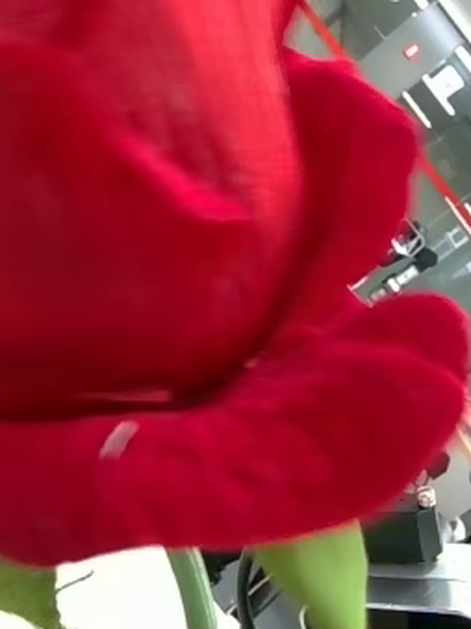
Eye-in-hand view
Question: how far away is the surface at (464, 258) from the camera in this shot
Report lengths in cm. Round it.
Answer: Around 487 cm.

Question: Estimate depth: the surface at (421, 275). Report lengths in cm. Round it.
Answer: Around 493 cm.

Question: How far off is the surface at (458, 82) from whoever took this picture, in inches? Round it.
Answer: Around 193 in.

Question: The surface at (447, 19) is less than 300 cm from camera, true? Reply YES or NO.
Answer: NO.

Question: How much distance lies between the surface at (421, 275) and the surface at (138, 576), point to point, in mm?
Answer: Around 4429 mm.

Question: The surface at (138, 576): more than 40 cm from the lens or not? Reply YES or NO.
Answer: YES.

